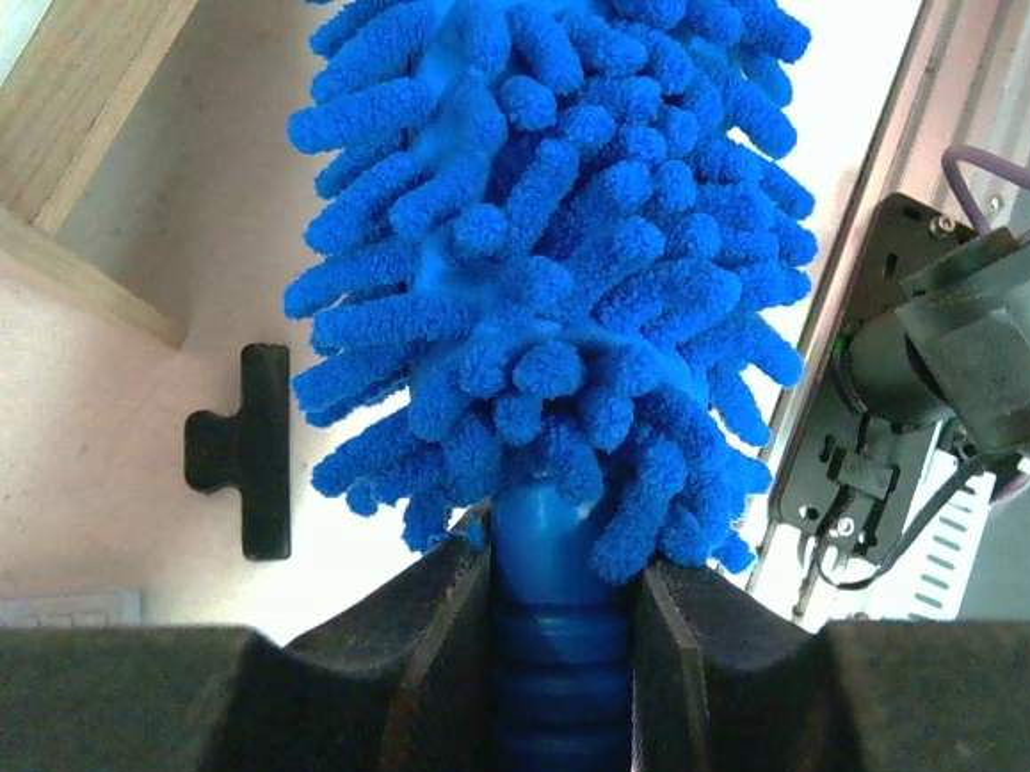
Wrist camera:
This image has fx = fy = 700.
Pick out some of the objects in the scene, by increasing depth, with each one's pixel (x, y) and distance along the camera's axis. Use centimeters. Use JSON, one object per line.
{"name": "wooden frame", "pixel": [84, 68], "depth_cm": 21.7}
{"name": "black plastic part", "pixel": [248, 450], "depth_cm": 31.9}

